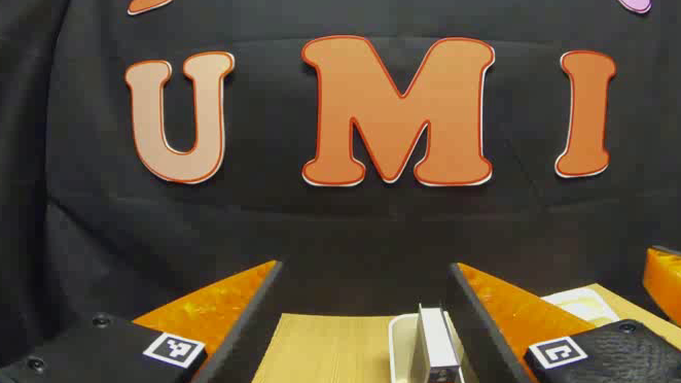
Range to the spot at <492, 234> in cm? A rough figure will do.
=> The spot at <492, 234> appears at a camera distance of 66 centimeters.
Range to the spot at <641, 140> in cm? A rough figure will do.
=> The spot at <641, 140> appears at a camera distance of 52 centimeters.
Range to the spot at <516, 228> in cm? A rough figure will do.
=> The spot at <516, 228> appears at a camera distance of 64 centimeters.
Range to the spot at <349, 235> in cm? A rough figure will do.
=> The spot at <349, 235> appears at a camera distance of 70 centimeters.
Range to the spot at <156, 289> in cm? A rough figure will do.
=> The spot at <156, 289> appears at a camera distance of 84 centimeters.
